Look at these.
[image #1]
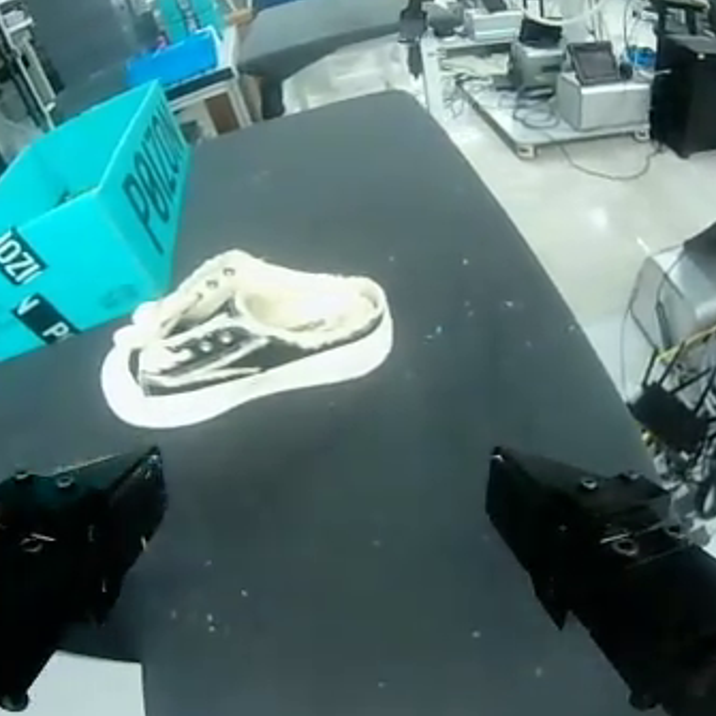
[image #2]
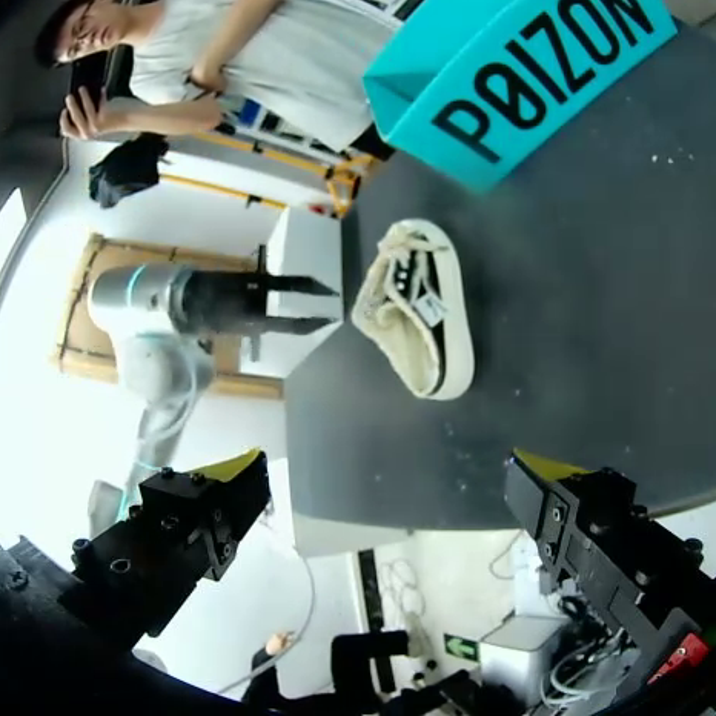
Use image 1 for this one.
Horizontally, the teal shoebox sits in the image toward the left.
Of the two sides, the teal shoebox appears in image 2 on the right.
